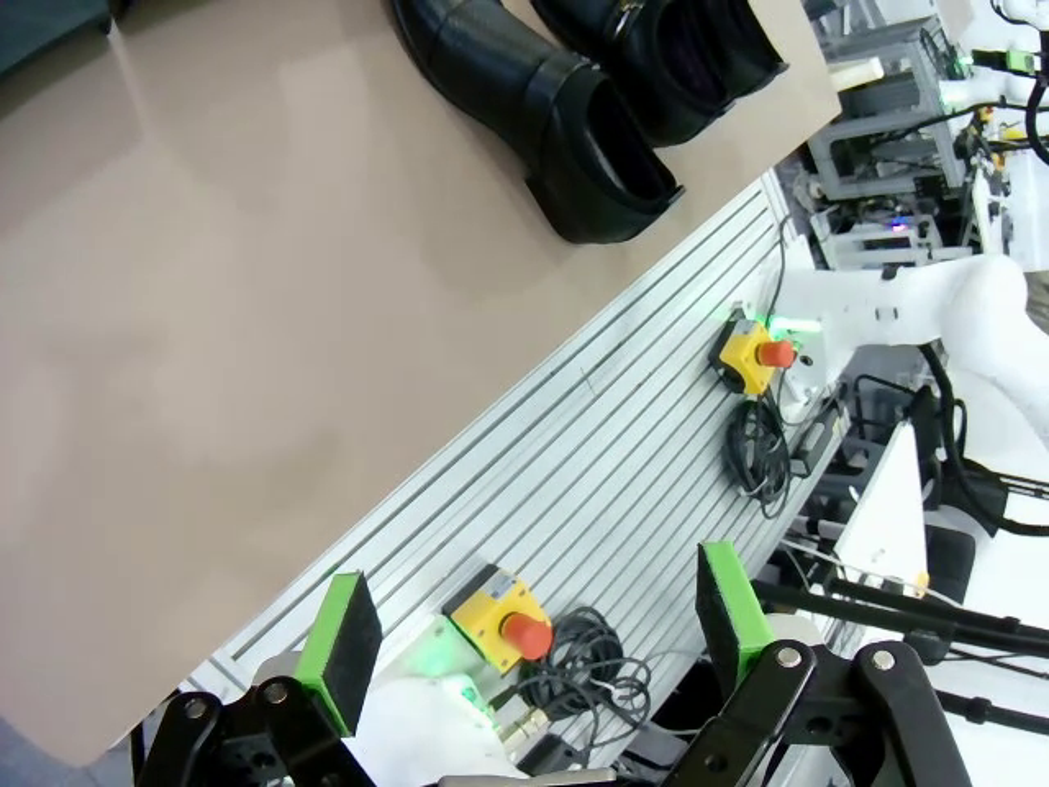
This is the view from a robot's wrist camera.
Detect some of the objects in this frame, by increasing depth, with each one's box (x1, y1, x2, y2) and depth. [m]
- black leather shoe: [392, 0, 682, 243], 0.368 m
- black leather shoe: [533, 0, 733, 146], 0.407 m
- black leather shoe: [687, 0, 787, 97], 0.477 m

